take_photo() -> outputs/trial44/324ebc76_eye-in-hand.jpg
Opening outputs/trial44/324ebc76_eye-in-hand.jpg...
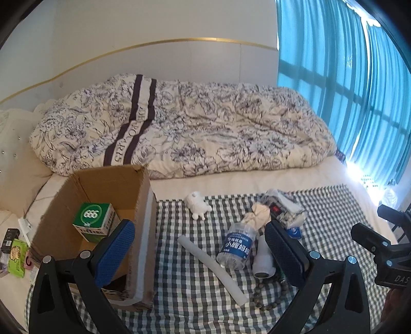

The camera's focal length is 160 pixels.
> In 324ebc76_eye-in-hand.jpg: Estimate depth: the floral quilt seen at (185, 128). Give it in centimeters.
69.4
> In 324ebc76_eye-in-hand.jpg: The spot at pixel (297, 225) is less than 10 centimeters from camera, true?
No
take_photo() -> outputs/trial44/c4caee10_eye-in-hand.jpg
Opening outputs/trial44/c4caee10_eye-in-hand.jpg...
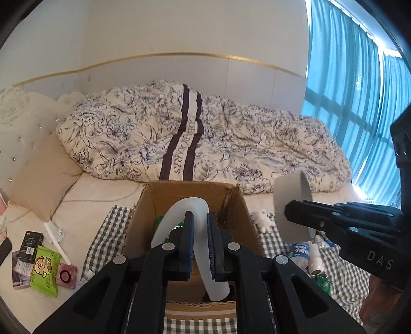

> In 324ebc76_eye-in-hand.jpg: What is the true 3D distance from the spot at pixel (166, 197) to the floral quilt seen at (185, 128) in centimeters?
36.3
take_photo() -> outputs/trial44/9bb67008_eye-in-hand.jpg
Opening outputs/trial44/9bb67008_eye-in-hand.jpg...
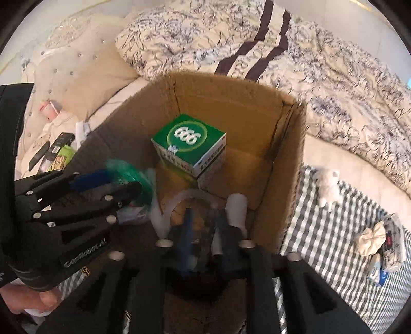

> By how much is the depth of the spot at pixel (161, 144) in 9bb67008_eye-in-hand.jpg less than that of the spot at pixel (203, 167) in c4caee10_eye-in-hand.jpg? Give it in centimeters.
36.1
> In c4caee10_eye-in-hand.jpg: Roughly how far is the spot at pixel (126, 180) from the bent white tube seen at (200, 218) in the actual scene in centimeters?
55.9
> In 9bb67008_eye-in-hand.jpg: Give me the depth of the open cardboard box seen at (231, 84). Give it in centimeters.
19.5
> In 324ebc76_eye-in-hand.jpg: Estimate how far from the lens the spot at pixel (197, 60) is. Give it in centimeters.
94.2
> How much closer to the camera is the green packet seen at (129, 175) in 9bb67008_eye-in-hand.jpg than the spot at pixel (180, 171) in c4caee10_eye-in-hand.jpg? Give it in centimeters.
42.1
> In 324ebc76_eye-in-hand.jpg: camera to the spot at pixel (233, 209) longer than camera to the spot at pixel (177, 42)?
No
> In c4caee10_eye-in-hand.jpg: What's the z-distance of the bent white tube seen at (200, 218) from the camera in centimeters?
12.3
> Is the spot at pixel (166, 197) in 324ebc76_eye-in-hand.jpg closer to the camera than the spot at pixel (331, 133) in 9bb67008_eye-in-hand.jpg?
No
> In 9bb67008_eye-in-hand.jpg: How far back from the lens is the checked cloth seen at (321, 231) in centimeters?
20.5
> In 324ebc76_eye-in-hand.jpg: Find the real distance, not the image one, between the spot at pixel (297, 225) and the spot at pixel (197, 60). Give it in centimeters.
117.9
